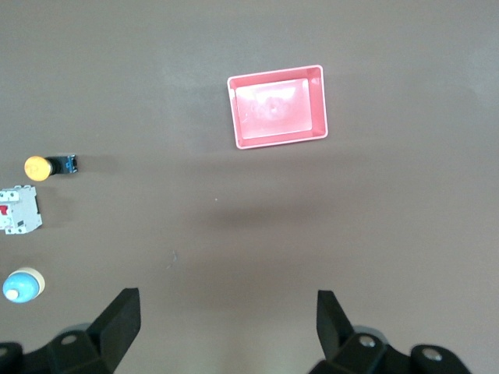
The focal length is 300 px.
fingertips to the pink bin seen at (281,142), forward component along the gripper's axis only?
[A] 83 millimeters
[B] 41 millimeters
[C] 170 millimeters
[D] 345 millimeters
[D] 345 millimeters
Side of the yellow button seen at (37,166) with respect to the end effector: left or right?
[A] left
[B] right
[A] left
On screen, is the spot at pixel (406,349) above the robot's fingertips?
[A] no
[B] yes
[A] no
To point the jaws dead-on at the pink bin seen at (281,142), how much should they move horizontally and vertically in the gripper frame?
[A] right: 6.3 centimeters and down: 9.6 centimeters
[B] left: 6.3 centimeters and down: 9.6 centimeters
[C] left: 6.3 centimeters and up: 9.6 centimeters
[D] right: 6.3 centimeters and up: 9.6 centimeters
[D] right: 6.3 centimeters and up: 9.6 centimeters
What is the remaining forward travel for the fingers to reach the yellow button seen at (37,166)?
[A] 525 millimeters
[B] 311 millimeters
[B] 311 millimeters
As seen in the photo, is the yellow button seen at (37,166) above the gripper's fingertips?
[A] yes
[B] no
[A] yes
